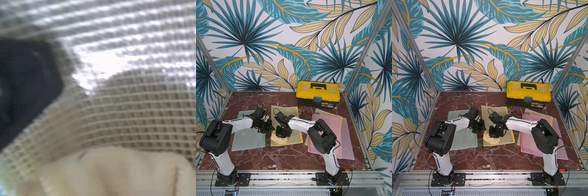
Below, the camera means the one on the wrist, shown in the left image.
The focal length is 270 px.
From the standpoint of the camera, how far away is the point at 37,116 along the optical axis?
0.302ft

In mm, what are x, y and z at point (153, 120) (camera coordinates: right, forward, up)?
(17, 84, -7)

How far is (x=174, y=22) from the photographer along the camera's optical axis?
0.214ft

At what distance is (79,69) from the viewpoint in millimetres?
87

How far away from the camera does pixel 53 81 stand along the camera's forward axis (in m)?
0.091

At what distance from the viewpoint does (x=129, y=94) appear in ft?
0.274

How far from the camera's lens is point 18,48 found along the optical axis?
8.6 cm

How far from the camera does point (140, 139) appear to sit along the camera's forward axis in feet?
0.298

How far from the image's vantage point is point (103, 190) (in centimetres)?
8.8

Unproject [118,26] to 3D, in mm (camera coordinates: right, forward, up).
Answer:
(6, 74, 17)

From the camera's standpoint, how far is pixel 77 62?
8.6cm

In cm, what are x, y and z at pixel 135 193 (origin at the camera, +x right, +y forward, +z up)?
(1.1, 8.4, -2.7)
